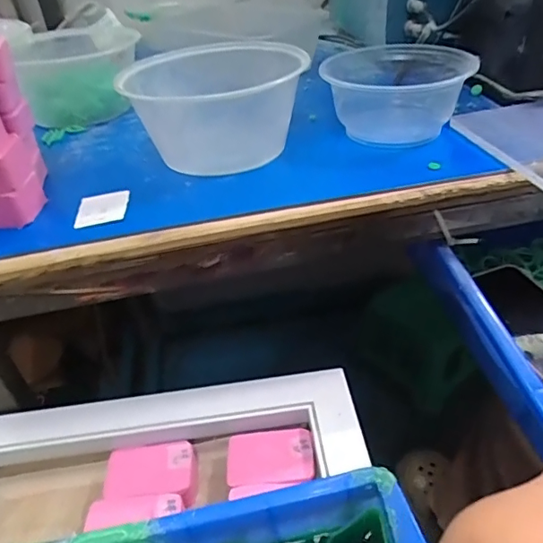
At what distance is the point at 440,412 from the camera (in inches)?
43.16

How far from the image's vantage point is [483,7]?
1.588 feet

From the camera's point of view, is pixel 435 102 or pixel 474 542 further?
pixel 435 102

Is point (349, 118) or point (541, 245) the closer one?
point (349, 118)

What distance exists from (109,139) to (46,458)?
1.032 ft

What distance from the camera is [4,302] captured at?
0.38 meters

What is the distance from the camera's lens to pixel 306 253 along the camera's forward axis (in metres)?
0.41

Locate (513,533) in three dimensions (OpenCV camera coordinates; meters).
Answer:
(0.080, 0.086, 0.165)

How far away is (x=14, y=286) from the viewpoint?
36.4 centimetres

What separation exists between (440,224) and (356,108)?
0.472 feet

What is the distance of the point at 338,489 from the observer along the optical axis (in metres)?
0.28

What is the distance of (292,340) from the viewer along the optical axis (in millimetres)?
1437

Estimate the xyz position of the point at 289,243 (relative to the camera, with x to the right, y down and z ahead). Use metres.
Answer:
(0.015, -0.022, 0.395)

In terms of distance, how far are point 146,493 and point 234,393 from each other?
0.10 m

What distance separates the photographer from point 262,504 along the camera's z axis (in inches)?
11.26

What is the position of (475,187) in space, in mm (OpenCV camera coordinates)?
(162, -67, 398)

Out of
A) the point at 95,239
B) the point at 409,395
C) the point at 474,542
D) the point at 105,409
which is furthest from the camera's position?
the point at 409,395

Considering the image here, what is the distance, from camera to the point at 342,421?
1.367ft

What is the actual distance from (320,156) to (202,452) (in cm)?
28.8

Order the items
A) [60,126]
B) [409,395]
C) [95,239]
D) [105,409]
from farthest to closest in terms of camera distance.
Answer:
[409,395] > [60,126] > [105,409] > [95,239]

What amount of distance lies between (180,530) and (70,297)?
0.19 metres

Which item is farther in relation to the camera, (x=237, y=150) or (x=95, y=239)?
(x=237, y=150)

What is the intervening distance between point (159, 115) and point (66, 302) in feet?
0.55
